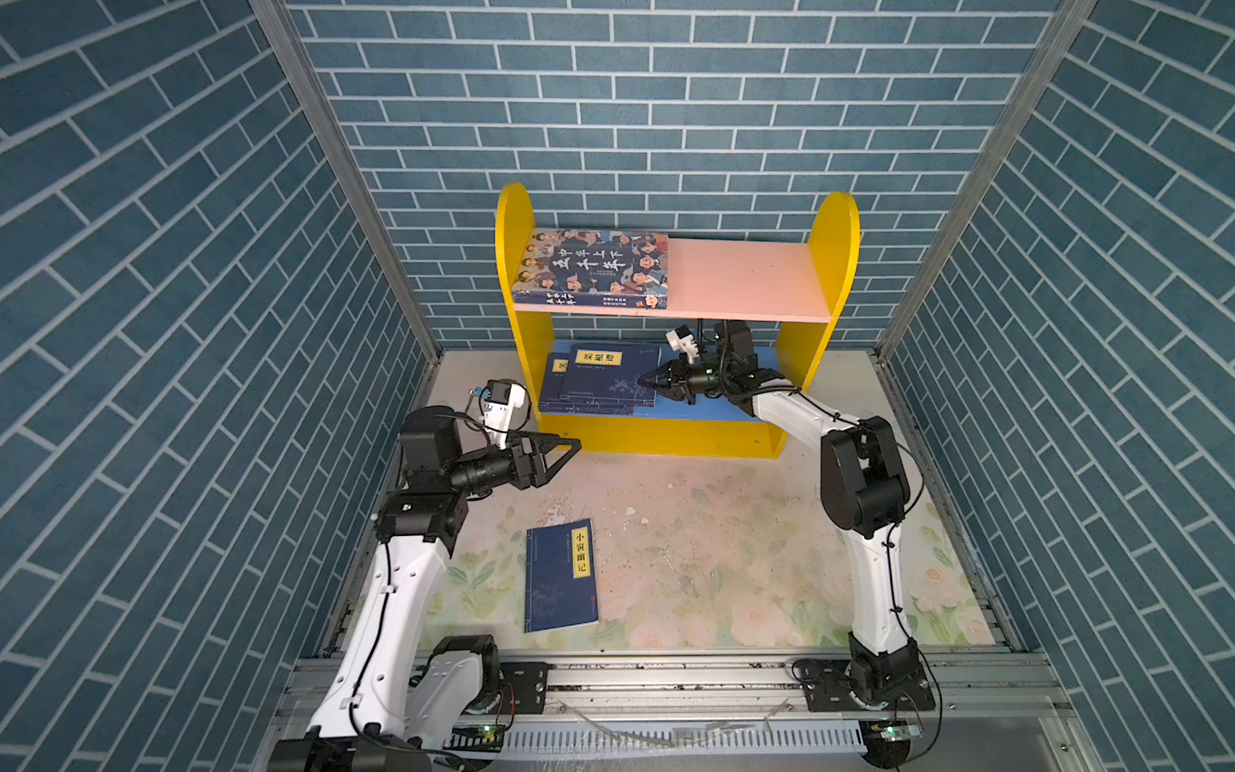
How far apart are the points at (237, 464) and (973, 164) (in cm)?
134.6
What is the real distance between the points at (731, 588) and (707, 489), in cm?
20.4
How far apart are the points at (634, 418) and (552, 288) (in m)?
0.322
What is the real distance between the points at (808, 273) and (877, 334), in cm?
57.2
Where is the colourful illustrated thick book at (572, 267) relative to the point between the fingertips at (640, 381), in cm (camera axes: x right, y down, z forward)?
-10.9, -17.8, -16.6
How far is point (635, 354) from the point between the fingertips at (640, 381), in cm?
6.1
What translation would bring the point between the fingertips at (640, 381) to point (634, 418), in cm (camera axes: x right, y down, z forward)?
-1.3, 7.2, 0.8
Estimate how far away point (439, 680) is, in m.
0.569
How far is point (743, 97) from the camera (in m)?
0.822
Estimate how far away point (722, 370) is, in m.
0.821
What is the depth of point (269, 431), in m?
0.723
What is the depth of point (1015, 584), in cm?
85.0
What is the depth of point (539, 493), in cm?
97.9
